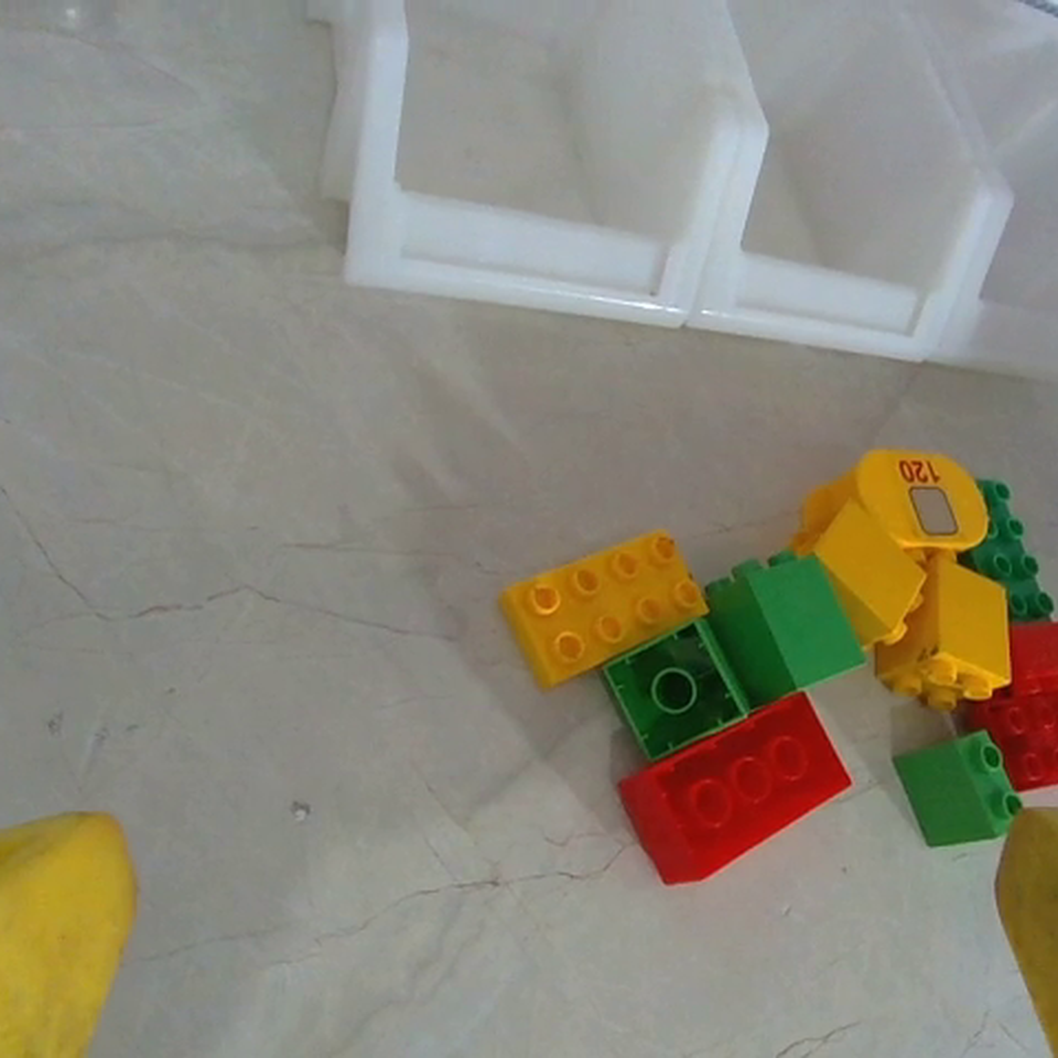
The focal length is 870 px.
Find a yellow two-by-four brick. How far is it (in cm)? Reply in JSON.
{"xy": [596, 607], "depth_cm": 26.2}
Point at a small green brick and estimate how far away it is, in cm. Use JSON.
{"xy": [957, 787], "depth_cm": 27.8}
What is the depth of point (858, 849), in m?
0.279
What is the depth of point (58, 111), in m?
0.269
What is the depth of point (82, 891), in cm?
8.4
